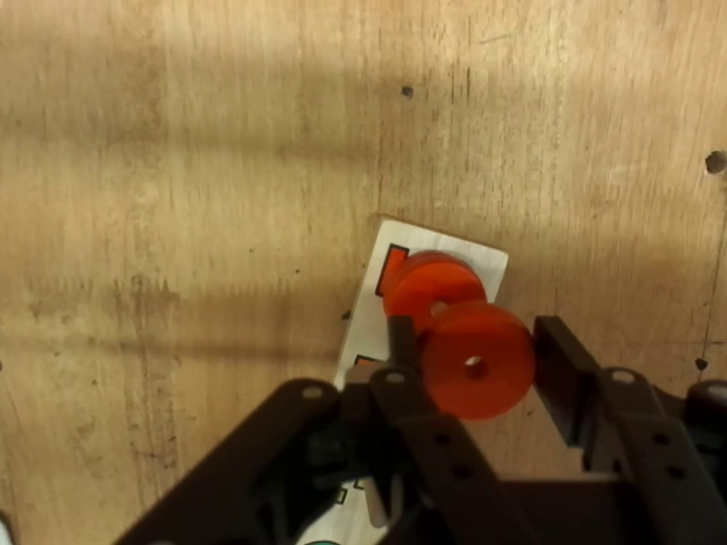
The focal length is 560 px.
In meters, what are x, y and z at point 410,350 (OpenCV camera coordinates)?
(0.012, 0.020, 0.142)

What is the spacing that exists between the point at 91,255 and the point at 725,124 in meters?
0.26

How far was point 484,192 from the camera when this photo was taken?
225 millimetres

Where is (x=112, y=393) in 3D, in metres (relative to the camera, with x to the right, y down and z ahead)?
(-0.104, 0.050, 0.233)

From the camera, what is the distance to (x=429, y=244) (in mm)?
222

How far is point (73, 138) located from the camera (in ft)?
0.69

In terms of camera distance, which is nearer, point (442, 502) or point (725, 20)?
point (442, 502)

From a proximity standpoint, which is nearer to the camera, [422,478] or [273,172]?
[422,478]

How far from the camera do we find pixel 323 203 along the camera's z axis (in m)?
0.22

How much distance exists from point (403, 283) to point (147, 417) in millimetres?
125

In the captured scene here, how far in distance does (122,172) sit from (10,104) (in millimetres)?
44

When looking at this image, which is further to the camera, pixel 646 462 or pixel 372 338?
pixel 372 338

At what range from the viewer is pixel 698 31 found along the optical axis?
0.22m

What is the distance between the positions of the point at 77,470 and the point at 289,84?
184 mm

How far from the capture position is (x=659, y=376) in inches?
9.80

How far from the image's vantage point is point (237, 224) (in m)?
0.22

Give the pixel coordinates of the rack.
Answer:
(368,325)

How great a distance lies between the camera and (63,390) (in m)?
0.23
